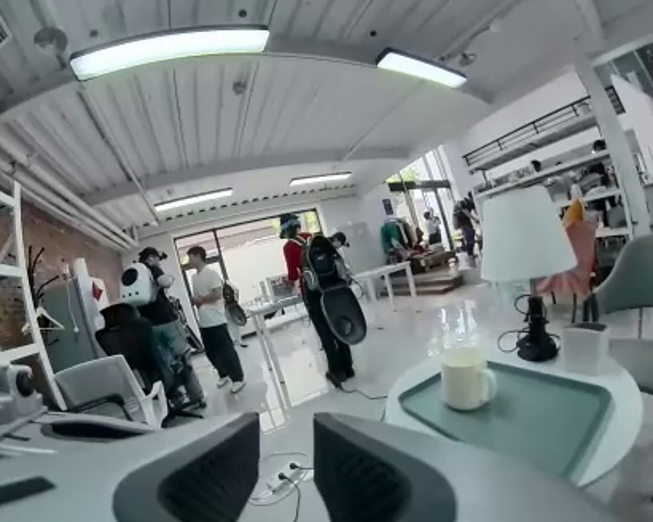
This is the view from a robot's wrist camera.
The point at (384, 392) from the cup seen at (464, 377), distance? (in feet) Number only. 4.8
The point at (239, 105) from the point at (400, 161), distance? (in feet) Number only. 11.2
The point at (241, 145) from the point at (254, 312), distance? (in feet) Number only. 7.4
